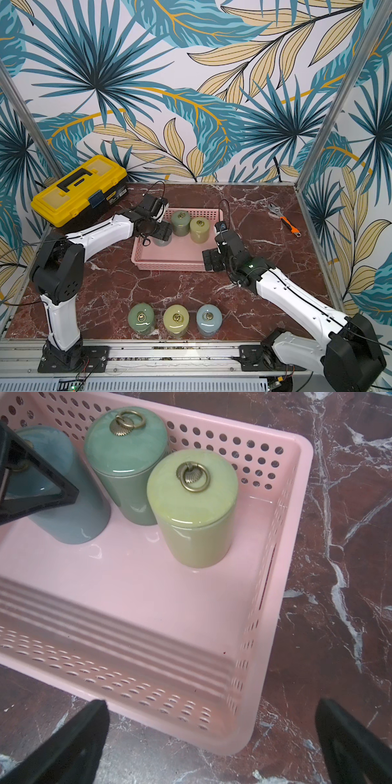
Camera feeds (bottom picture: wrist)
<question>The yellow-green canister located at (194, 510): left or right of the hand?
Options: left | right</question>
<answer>left</answer>
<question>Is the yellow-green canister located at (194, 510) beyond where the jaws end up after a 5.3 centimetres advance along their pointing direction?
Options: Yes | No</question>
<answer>Yes</answer>
